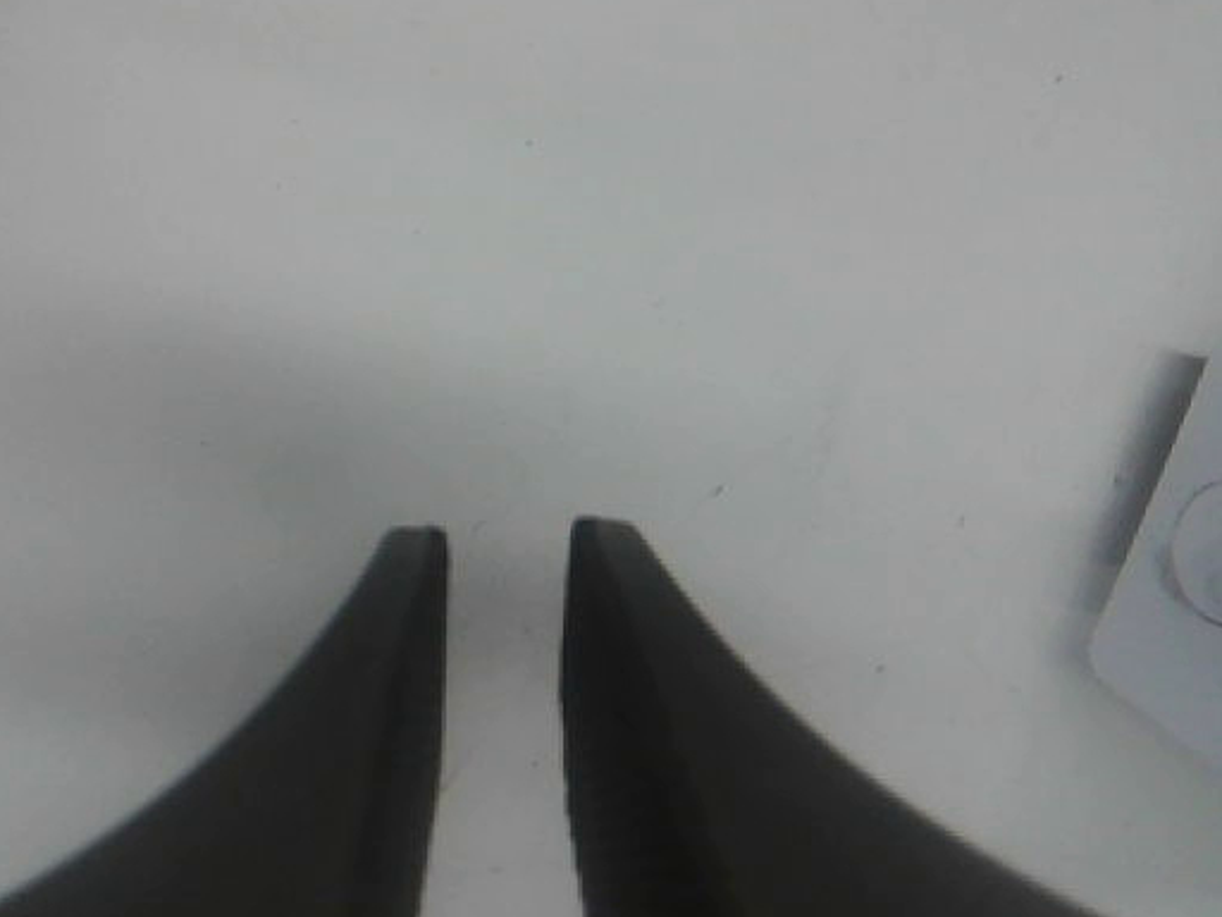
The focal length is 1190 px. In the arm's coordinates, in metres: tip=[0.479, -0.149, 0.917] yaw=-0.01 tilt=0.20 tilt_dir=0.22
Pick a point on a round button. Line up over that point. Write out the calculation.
Round button: at (1218, 552)
Where the gripper would land: (352, 223)
Gap right in the image: about 0.212 m
Gap up in the image: about -0.086 m
Image right, in the arm's axes = (cos(yaw), sin(yaw)) = (cos(-0.01), sin(-0.01)) = (1.000, -0.010)
Image up, in the arm's axes = (-sin(yaw), cos(yaw)) = (0.010, 1.000)
Move = gap right * image right + gap up * image up = 0.212 * (1.000, -0.010) + (-0.086) * (0.010, 1.000) = (0.211, -0.088) m
Goal = tip + move = (0.479, -0.149) + (0.211, -0.088) = (0.690, -0.237) m
Distance to move = sqrt(0.211^2 + (-0.088)^2) = 0.229 m
Lined up before moving (within 0.02 m)? 0.229 >= 0.02, so no
